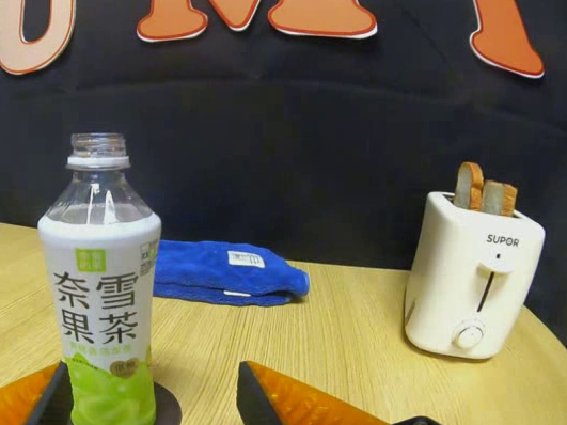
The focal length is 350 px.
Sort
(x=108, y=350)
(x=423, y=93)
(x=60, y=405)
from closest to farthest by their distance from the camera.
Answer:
(x=60, y=405) → (x=108, y=350) → (x=423, y=93)

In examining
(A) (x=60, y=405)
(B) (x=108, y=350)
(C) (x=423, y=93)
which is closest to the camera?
(A) (x=60, y=405)

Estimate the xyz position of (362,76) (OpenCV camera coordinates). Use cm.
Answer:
(12.7, -20.9, 44.2)

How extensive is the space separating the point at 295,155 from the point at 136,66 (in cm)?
29.5

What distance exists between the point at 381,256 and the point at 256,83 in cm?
33.7

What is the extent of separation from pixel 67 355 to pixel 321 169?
1.358 feet

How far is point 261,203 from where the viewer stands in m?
0.503

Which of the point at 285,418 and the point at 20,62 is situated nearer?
the point at 285,418

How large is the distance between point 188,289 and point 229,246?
0.122 meters

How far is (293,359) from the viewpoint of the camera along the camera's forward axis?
0.287 m

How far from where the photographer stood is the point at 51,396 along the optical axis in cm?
8.5

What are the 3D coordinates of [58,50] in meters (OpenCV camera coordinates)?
(-0.375, -0.352, 0.460)

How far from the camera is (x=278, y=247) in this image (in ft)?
1.705

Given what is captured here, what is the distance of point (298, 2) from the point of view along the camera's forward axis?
0.413m

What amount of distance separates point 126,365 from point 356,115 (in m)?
0.435

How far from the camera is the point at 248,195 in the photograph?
0.502 m

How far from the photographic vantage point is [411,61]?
16.90 inches

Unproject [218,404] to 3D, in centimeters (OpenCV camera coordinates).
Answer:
(-3.5, 15.9, 21.4)

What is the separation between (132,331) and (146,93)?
17.99 inches

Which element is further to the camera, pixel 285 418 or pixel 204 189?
pixel 204 189

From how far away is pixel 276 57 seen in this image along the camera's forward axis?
1.455 ft

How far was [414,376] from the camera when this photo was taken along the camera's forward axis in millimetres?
270

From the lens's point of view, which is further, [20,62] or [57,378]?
[20,62]
